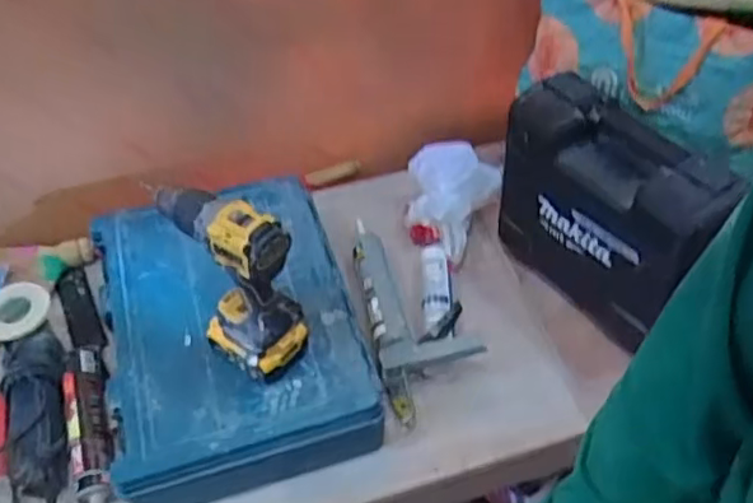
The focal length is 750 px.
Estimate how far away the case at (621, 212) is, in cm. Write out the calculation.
Endpoints: (508, 115), (703, 253)
Physical size ≈ 33.2 cm
Apparent size = sqrt((703 - 508)^2 + (253 - 115)^2) = 239 px
Depth = focal length * physical size / apparent size = 750 * 33.2 / 239 = 104.2 cm
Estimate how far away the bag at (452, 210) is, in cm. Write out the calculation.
Endpoints: (500, 167), (450, 262)
Physical size ≈ 17.5 cm
Apparent size = sqrt((500 - 450)^2 + (262 - 167)^2) = 107 px
Depth = focal length * physical size / apparent size = 750 * 17.5 / 107 = 122.7 cm
